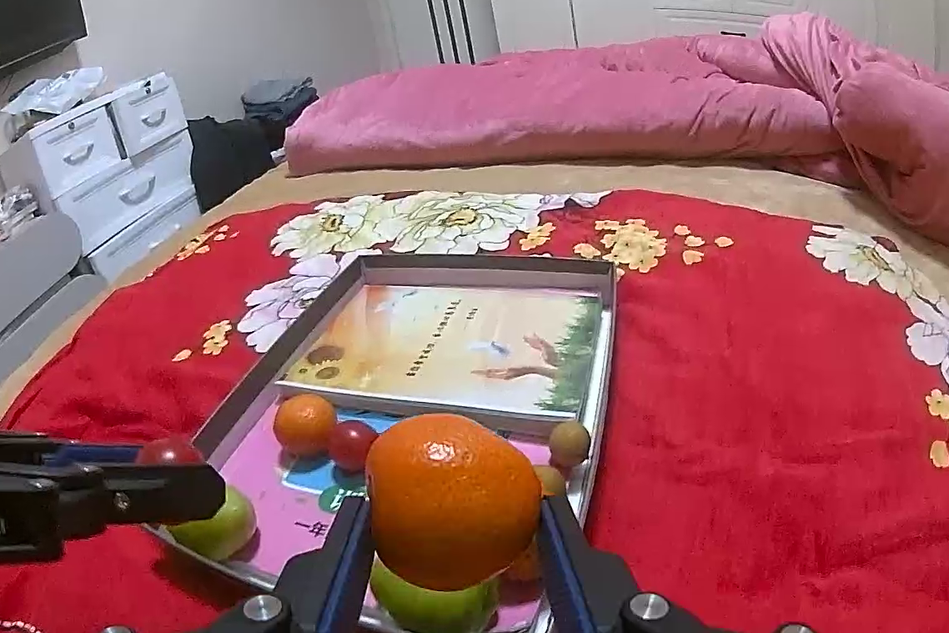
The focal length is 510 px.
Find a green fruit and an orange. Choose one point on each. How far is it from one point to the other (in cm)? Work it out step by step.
Green fruit: pixel (215, 537), depth ≈ 22.9 cm
Orange: pixel (456, 495), depth ≈ 9.9 cm
Difference across the image ≈ 13.5 cm
Depth difference = 22.9 − 9.9 = 13.0 cm
Distance = √(difference across the image² + depth difference²) = √(13.5² + 13.0²) = 18.7 cm
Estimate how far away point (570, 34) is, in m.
2.114
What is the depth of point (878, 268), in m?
0.333
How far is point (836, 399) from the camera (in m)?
0.249
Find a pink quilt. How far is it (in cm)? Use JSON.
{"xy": [730, 108], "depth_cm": 57.4}
